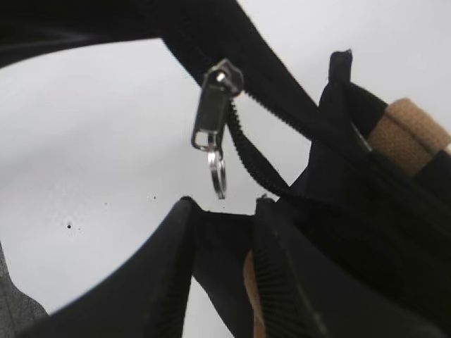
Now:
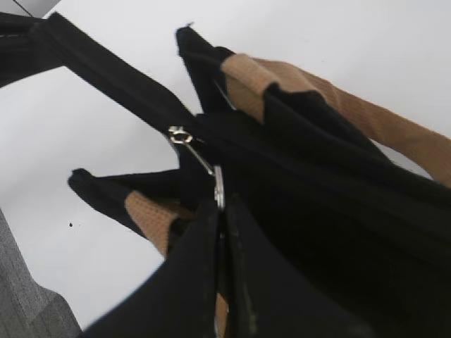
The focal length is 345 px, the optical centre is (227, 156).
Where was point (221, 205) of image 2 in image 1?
on the gripper
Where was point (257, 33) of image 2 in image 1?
hidden
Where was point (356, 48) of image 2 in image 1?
[438, 113]
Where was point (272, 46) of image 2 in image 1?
hidden
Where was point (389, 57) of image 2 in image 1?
out of view
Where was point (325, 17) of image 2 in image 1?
[408, 73]
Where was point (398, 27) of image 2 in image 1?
out of view
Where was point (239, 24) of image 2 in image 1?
[314, 54]
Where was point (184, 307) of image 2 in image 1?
on the gripper
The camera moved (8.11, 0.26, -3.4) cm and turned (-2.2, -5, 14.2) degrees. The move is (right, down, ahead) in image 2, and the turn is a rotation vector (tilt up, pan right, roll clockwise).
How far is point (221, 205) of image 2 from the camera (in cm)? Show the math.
Same point in image 1: it moves with the camera, so can't triangulate
Depth by eye ≈ 11.1 cm
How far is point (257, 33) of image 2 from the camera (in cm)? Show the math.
Same point in image 1: hidden, so can't triangulate
Depth by eye ≈ 38.6 cm
